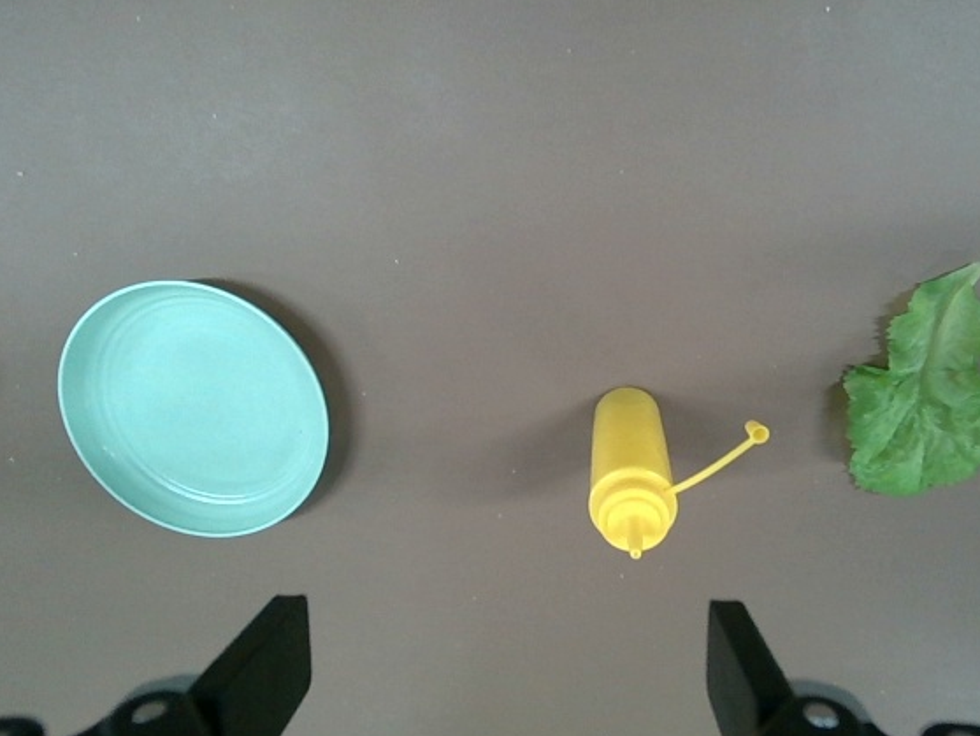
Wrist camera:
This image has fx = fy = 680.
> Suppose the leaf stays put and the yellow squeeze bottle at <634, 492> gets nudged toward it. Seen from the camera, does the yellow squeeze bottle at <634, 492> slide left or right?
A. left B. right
B
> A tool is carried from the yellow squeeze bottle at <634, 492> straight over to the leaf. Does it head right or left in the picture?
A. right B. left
A
